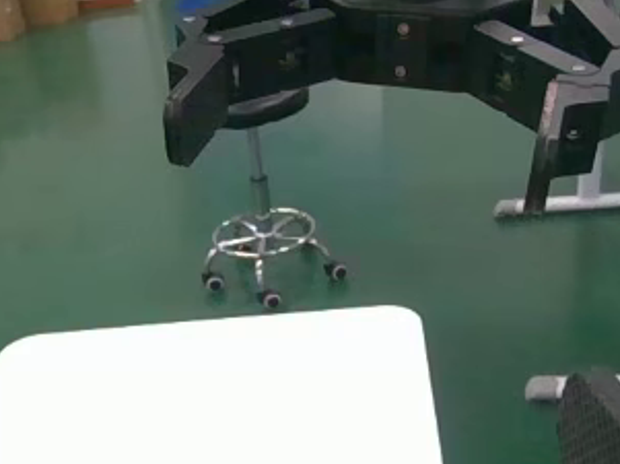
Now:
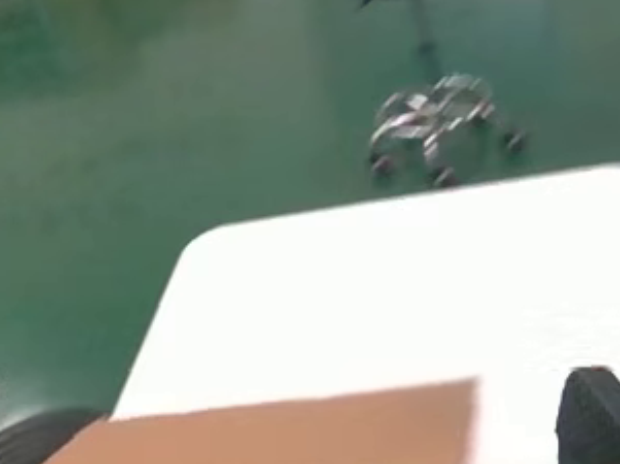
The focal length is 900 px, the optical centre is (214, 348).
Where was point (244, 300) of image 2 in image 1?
[50, 406]
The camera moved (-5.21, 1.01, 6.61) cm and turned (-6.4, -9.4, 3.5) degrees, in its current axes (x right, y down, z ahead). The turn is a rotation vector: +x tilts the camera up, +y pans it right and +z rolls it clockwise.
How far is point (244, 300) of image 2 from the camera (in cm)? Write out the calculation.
Same point in image 1: (50, 406)
Lens distortion: small
With the camera's turn undone = (50, 406) rotated by (6.4, 9.4, -3.5) degrees = (200, 310)
Disparity in x = 200 - 244 = -44 px
Pixels from centre = 200 - 214 = -14 px
Depth = (focal length × move right - pixels from centre × move ahead) / disparity = (900 × (-5.21) - (-14) × 6.61) / (-44) = (-4689 - (-92.54)) / (-44) = -4596.46 / (-44) = 104.5 cm
